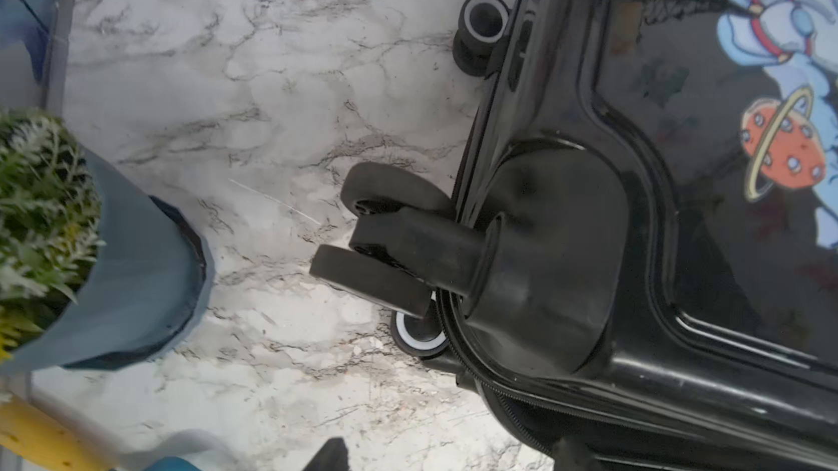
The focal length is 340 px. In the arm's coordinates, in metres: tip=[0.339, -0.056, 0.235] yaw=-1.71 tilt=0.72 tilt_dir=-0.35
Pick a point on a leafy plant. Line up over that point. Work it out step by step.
Leafy plant: pixel (132, 275)
Spot straight below the gripper: (400, 376)
Gap right in the picture ≈ -0.163 m
Gap up in the picture ≈ 0.064 m
Picture right, in the arm's axes = (cos(yaw), sin(yaw)) = (cos(-1.71), sin(-1.71)) = (-0.139, -0.990)
Picture up, in the arm's axes = (-sin(yaw), cos(yaw)) = (0.990, -0.139)
Move = gap right · picture right + gap up · picture up = -0.163 · (-0.139, -0.990) + 0.064 · (0.990, -0.139) = (0.086, 0.152) m
Goal = tip + move = (0.339, -0.056) + (0.086, 0.152) = (0.425, 0.096) m
Distance to move = √(0.086² + 0.152²) = 0.175 m
Lined up to begin with (within 0.02 m)? 0.175 ≥ 0.02, so no
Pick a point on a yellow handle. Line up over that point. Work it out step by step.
Yellow handle: pixel (45, 441)
Spot straight below the gripper: (400, 376)
Gap right in the picture ≈ -0.245 m
Gap up in the picture ≈ -0.033 m
Picture right, in the arm's axes = (cos(yaw), sin(yaw)) = (cos(-1.71), sin(-1.71)) = (-0.139, -0.990)
Picture up, in the arm's axes = (-sin(yaw), cos(yaw)) = (0.990, -0.139)
Move = gap right · picture right + gap up · picture up = -0.245 · (-0.139, -0.990) + (-0.033) · (0.990, -0.139) = (0.001, 0.247) m
Goal = tip + move = (0.339, -0.056) + (0.001, 0.247) = (0.340, 0.191) m
Distance to move = √(0.001² + 0.247²) = 0.247 m
Lined up to begin with (within 0.02 m)? 0.247 ≥ 0.02, so no
